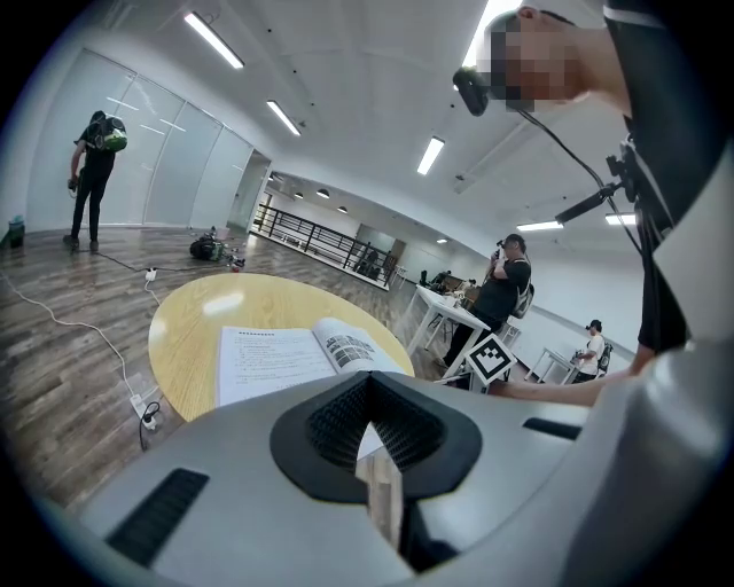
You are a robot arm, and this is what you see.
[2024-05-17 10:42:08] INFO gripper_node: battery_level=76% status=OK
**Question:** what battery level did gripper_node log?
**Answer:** The gripper_node logged a battery level of 76%.

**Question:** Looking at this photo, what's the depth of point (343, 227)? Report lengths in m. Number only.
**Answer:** 5.5

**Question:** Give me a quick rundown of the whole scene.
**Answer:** A gripper with black textured fingertips is in the foreground, in front of a round wooden-topped table. It's a large bright room with a wood-look floor, white walls and ceiling strip lights. Several people are standing around, some with backpacks, and there are white tables on the right and glassy panels on the left.

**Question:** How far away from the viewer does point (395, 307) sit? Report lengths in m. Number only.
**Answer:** 3.6

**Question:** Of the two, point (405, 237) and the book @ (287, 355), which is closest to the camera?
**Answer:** book @ (287, 355)

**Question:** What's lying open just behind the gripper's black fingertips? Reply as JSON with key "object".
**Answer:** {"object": "book"}

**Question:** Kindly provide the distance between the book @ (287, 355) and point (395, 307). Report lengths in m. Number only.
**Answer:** 3.4

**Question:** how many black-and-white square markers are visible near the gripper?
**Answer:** Just one

